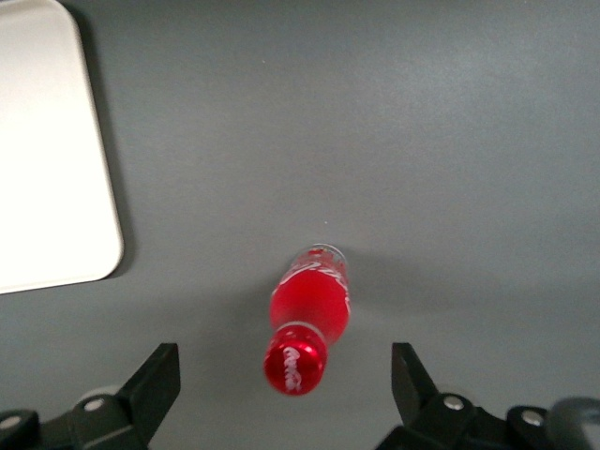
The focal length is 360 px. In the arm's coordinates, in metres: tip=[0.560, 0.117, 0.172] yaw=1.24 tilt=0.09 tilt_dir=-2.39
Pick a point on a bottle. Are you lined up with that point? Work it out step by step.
Bottle: pixel (309, 311)
Spot straight below the gripper: (281, 349)
Offset right in the image: about 0.010 m
Offset up in the image: about 0.008 m
Image right, in the arm's axes = (cos(yaw), sin(yaw)) = (cos(1.24), sin(1.24)) = (0.325, 0.946)
Image up, in the arm's axes = (-sin(yaw), cos(yaw)) = (-0.946, 0.325)
Move = offset right * image right + offset up * image up = 0.010 * (0.325, 0.946) + 0.008 * (-0.946, 0.325) = (-0.004, 0.012) m
New position = tip + move = (0.560, 0.117) + (-0.004, 0.012) = (0.556, 0.129) m
Distance to move = sqrt((-0.004)^2 + 0.012^2) = 0.013 m
Lined up (within 0.02 m)? 0.013 < 0.02, so yes
